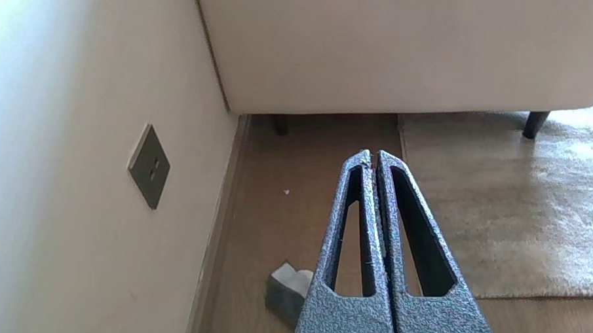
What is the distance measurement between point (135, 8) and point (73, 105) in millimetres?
195

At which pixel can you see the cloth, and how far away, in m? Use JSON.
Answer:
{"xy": [287, 293], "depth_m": 0.811}

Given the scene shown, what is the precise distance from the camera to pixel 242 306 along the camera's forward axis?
0.824 m

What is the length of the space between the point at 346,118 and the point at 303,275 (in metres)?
0.511

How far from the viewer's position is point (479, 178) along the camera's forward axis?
3.208ft

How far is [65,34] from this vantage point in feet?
1.419

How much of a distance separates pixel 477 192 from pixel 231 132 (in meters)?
0.591

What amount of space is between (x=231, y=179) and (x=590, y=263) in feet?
2.561

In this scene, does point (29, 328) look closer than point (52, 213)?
Yes

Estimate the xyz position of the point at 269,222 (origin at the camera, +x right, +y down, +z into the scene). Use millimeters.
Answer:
(-58, 126, 960)

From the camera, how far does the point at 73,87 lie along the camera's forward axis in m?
0.440

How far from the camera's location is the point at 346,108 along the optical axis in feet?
3.151

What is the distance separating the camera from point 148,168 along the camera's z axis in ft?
1.928

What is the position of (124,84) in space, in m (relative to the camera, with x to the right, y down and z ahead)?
(-0.204, -0.098, 0.539)

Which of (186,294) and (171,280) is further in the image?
(186,294)

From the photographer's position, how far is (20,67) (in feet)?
1.224

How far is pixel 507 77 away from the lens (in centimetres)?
86.9
